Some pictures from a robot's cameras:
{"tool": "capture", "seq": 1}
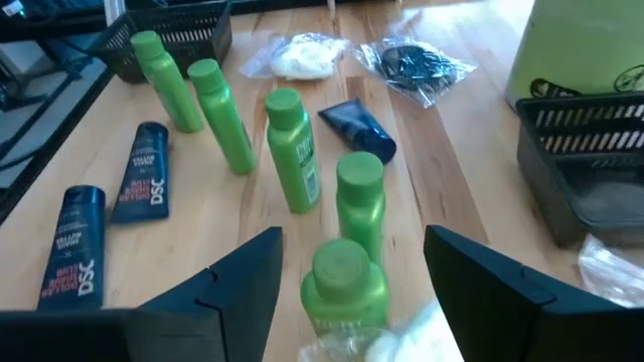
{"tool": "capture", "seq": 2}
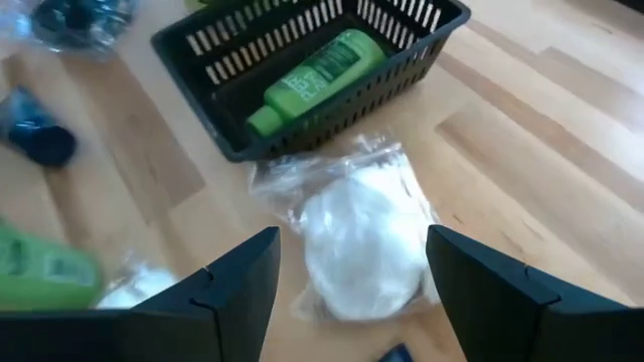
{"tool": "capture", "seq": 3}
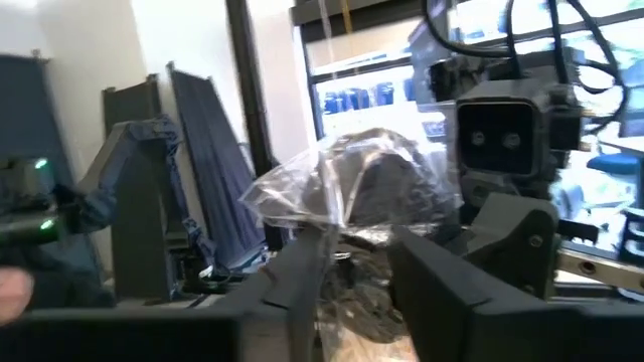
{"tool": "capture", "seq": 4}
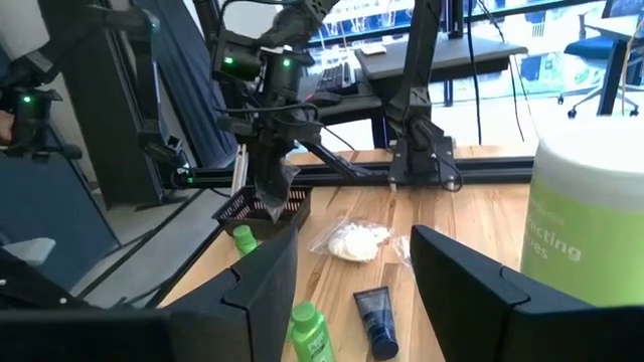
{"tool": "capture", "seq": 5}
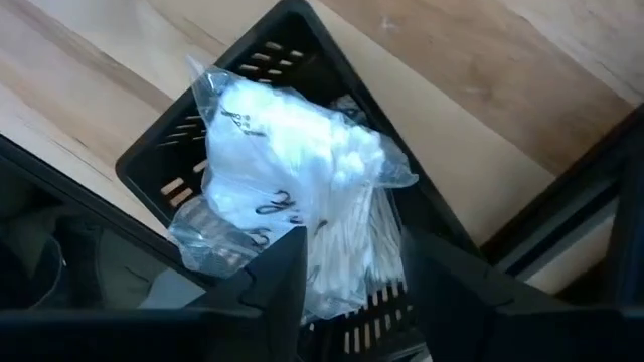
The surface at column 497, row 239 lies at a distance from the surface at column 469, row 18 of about 11.7 centimeters.
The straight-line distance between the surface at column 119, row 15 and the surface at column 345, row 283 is 18.1 centimeters.
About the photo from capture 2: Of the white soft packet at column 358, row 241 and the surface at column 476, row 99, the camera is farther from the surface at column 476, row 99.
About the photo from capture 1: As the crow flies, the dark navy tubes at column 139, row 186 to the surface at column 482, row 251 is 28.0 centimeters.
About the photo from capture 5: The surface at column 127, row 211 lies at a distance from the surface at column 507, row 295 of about 23.9 centimeters.
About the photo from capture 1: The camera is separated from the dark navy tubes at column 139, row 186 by 27.7 centimeters.
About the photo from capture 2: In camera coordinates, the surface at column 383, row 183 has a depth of 17.5 centimeters.
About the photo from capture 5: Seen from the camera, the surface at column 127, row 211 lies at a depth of 22.6 centimeters.
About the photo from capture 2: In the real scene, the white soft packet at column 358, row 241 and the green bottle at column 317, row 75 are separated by 10.4 centimeters, point to point.
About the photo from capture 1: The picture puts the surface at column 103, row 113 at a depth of 38.1 centimeters.
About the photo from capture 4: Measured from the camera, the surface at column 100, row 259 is 212.4 centimeters away.
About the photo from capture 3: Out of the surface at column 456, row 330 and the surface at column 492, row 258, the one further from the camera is the surface at column 492, row 258.
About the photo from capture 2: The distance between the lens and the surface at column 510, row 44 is 23.5 centimeters.
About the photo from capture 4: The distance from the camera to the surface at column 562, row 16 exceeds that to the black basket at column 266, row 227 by 239.3 centimeters.
